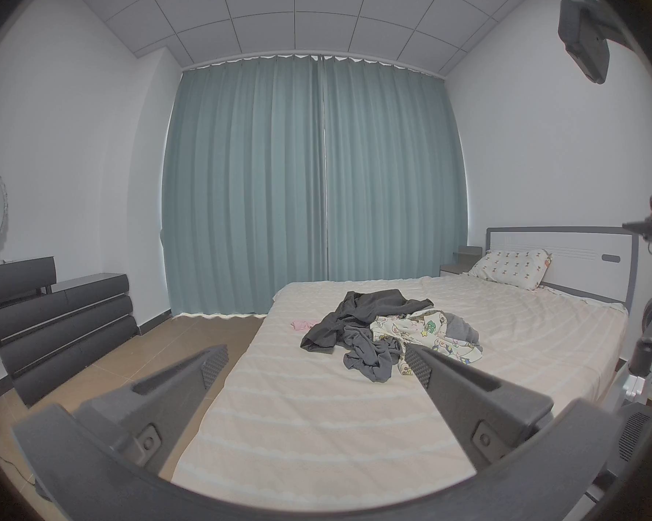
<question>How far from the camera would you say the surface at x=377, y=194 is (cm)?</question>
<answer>Approx. 176.6 centimetres</answer>
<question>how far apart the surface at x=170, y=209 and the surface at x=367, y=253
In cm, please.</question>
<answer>Approx. 203.6 centimetres</answer>
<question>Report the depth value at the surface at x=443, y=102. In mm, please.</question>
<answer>Approx. 1681 millimetres</answer>
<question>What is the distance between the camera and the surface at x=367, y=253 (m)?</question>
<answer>Approx. 1.824 metres</answer>
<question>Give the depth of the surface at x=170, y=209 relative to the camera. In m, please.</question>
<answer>Approx. 1.509 metres</answer>
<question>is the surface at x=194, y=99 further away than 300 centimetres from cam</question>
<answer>No</answer>
